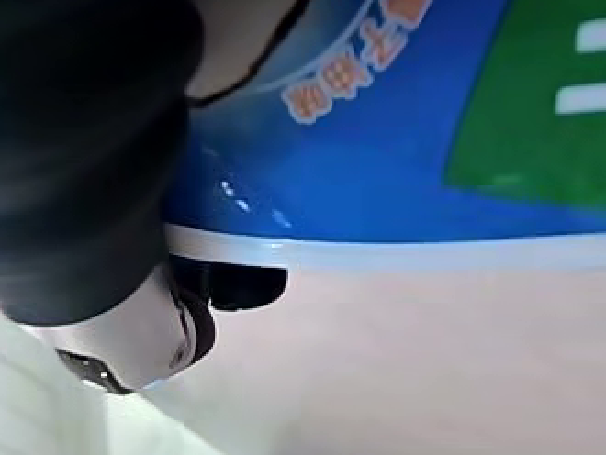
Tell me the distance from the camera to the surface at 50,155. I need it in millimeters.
about 67 millimetres
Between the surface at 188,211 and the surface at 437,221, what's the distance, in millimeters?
about 40 millimetres
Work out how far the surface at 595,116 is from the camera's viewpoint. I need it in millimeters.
about 96 millimetres
